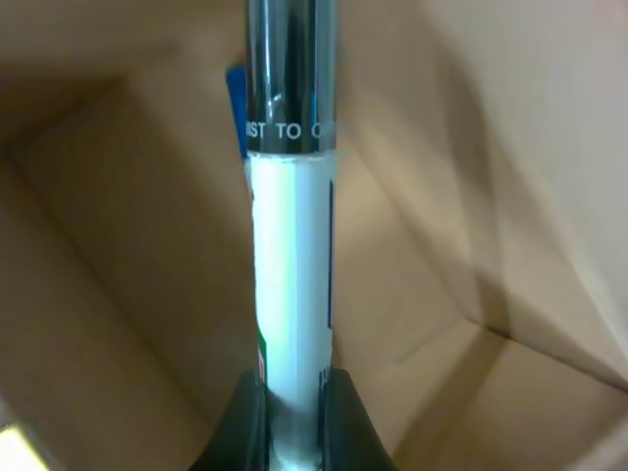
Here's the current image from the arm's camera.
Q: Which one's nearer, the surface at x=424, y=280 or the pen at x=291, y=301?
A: the pen at x=291, y=301
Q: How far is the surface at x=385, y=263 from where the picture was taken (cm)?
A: 20.2cm
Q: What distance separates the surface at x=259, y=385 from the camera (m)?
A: 0.082m
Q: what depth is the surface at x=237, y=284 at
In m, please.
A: 0.191m
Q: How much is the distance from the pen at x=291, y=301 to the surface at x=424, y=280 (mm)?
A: 141mm
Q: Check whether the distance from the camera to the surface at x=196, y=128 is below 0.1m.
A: no
